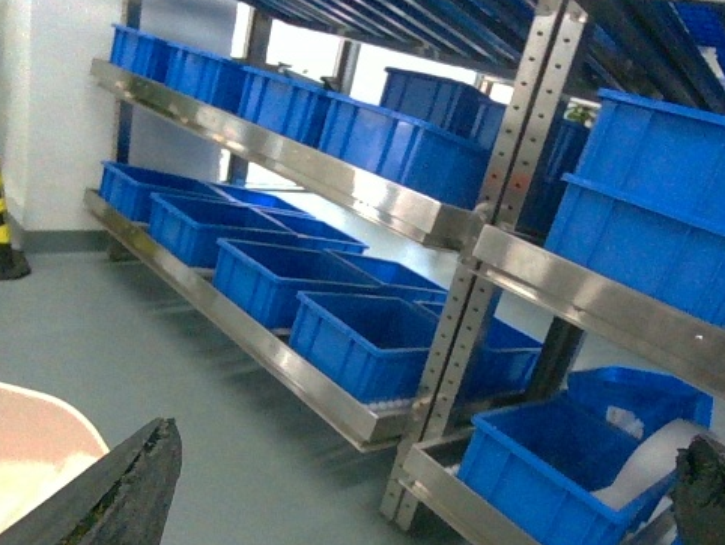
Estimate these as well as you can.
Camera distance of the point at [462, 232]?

141 cm.

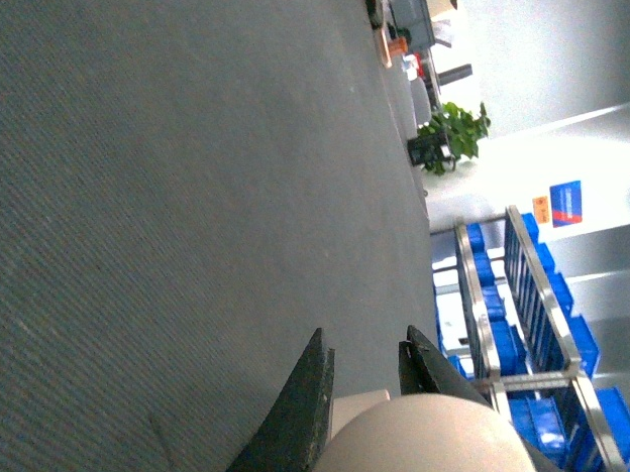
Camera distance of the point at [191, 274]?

20 cm.

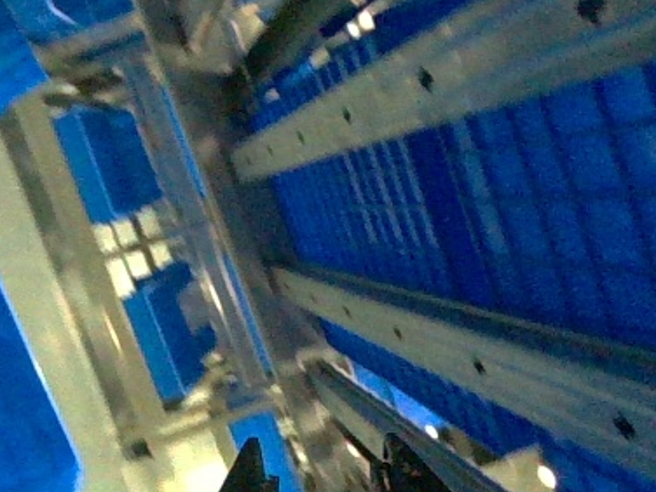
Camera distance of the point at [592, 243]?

32 cm.

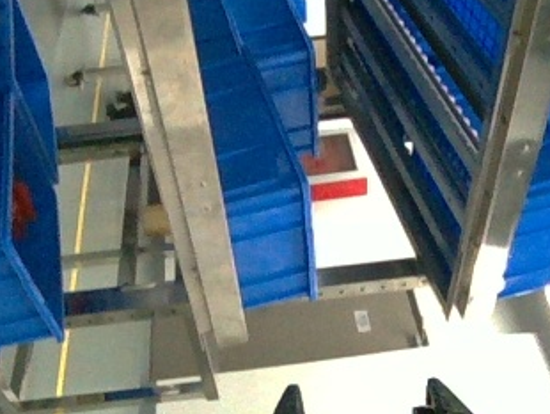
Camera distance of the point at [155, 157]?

121 cm.

